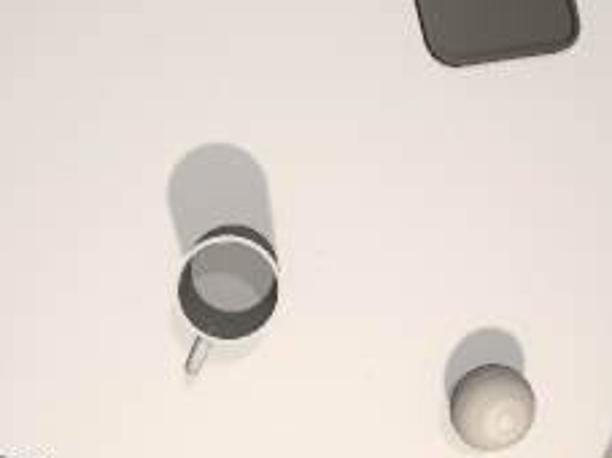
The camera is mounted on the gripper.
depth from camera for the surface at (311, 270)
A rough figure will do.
20 in.
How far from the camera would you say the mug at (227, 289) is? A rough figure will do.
20 in.
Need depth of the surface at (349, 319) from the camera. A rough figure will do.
20 in.
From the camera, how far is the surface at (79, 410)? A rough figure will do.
20 in.
